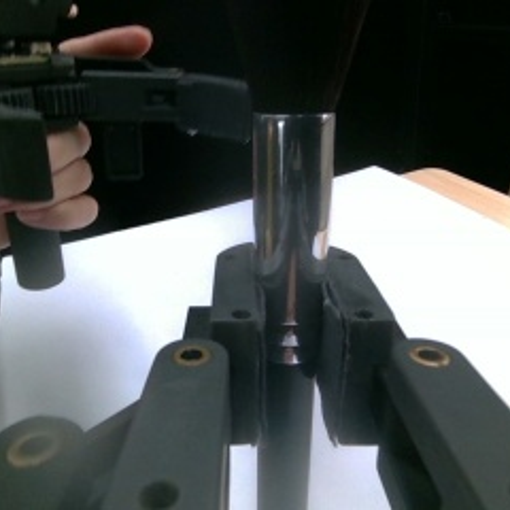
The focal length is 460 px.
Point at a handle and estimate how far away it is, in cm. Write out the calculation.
Location: (35, 243)
Edges: (11, 253), (59, 246)
Span in the image = sqrt((59 - 11)**2 + (253 - 246)**2) = 49 px
True span ~ 2.5 cm
Depth = focal length * true span / span in the image = 460 * 2.5 / 49 = 23.5 cm
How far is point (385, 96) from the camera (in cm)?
146.6
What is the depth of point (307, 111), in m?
0.07
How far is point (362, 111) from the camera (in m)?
1.45
